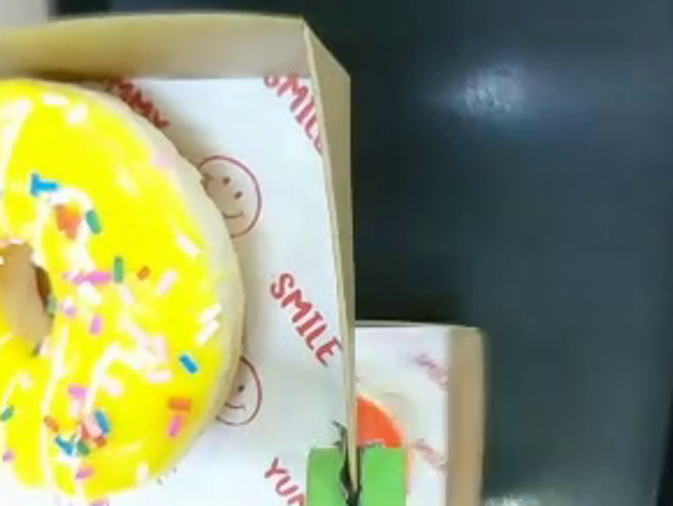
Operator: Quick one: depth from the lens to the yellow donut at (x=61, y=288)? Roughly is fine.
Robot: ~162 mm.
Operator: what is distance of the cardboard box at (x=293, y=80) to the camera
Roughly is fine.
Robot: ~160 mm.
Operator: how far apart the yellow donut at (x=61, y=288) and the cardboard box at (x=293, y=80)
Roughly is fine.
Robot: ~62 mm.
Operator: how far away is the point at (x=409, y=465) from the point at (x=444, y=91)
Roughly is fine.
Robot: ~165 mm.
